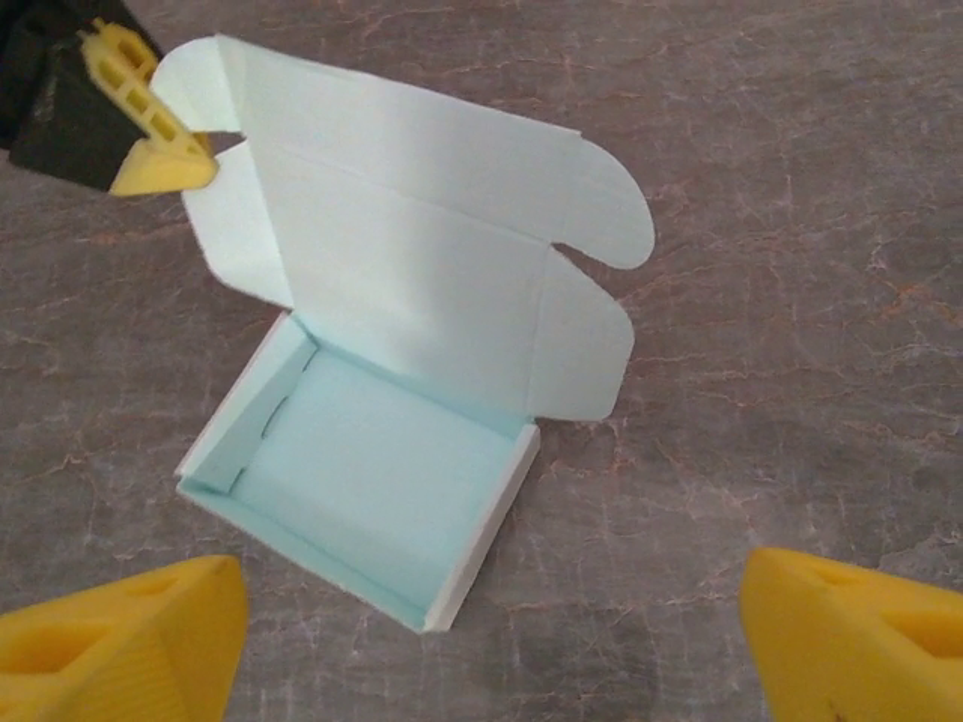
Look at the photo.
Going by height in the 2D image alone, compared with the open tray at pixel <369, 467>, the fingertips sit lower.
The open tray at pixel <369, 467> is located 9.3 inches from the end effector's fingertips.
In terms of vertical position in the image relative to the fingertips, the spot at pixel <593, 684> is further down.
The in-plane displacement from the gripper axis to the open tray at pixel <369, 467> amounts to 2.5 inches to the left and 4.8 inches down.
